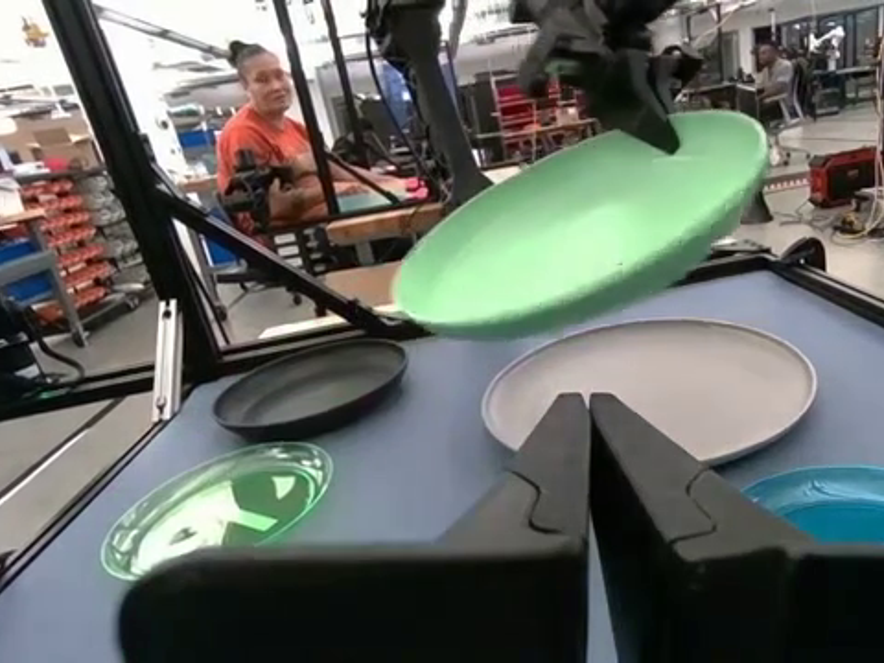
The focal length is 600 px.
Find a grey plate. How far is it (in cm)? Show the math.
Pixel: (654, 389)
Edges: (496, 377), (814, 397)
Span in the image = √((814 - 496)² + (397 - 377)²) = 319 px
Physical span ≈ 26.4 cm
Depth = focal length · physical span / span in the image = 600 · 26.4 / 319 = 49.7 cm
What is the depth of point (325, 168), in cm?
192.6
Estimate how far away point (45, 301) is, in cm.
386.9
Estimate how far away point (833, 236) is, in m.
3.716
